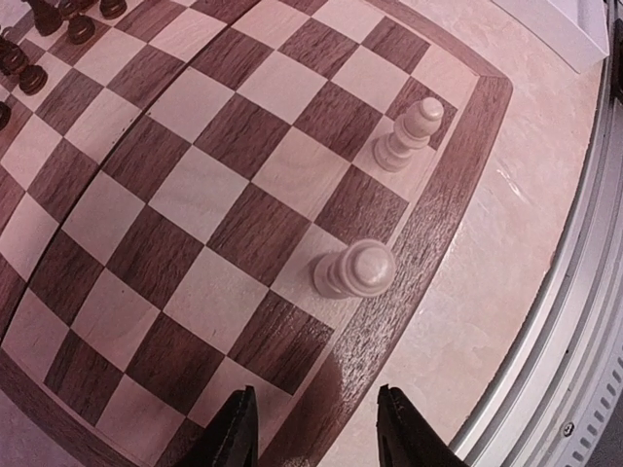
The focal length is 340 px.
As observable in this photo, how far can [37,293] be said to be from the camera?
0.366ft

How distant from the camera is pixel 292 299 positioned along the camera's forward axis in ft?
0.422

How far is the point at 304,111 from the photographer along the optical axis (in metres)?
0.143

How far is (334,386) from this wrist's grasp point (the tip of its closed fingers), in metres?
0.033

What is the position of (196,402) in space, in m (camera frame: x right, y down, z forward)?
(-0.045, 0.064, 0.116)

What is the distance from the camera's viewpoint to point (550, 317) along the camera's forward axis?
0.171 m

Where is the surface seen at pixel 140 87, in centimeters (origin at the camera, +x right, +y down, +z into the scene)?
(-7.9, -6.7, 13.4)

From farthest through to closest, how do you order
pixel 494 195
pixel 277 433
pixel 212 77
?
pixel 494 195, pixel 212 77, pixel 277 433

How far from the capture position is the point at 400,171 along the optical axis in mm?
145

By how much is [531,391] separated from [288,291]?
0.159 m

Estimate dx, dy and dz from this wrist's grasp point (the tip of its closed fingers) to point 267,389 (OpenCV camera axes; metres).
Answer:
(-0.019, 0.008, 0.027)

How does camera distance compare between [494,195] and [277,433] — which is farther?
[494,195]

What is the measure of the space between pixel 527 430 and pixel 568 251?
0.116 m

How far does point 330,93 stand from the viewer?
0.147 m

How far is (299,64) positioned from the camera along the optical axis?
14.7 centimetres

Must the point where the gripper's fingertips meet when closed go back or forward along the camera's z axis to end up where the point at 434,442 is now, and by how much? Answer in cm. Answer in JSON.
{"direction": "back", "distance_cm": 3.2}

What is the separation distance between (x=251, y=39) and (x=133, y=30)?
6.4cm

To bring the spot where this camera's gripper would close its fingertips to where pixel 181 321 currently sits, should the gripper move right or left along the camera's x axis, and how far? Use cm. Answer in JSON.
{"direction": "left", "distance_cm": 5.1}

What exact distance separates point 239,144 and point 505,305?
6.29 inches

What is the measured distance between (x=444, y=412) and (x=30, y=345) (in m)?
0.199

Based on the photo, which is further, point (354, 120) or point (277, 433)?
point (354, 120)

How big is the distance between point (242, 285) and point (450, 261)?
0.105m

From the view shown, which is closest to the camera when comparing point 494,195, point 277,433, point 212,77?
point 277,433

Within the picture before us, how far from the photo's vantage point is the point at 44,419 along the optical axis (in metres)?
0.102

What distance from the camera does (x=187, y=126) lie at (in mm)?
134

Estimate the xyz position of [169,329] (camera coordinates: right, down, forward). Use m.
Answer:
(-0.054, 0.036, 0.119)
